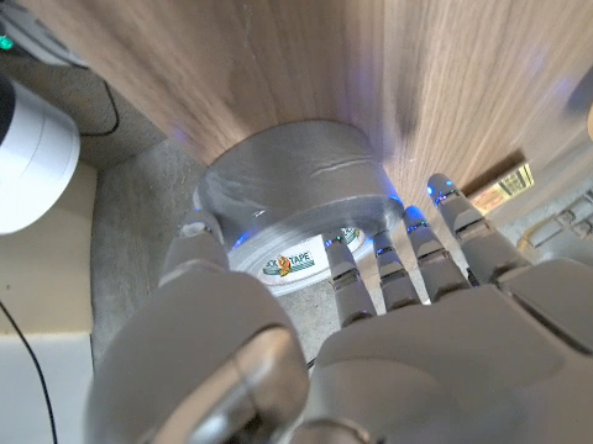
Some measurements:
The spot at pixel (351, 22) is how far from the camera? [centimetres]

approximately 10.9 cm

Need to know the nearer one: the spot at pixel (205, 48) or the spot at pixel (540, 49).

the spot at pixel (205, 48)

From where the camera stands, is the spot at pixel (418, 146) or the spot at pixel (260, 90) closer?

the spot at pixel (260, 90)

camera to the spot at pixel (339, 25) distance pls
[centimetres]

approximately 10.8 cm

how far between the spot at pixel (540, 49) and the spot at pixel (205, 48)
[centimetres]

approximately 20.3 cm

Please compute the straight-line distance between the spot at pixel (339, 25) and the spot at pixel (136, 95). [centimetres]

approximately 7.8 cm

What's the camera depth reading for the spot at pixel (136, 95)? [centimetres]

approximately 10.7 cm

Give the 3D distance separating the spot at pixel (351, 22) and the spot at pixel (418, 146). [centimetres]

approximately 12.0 cm

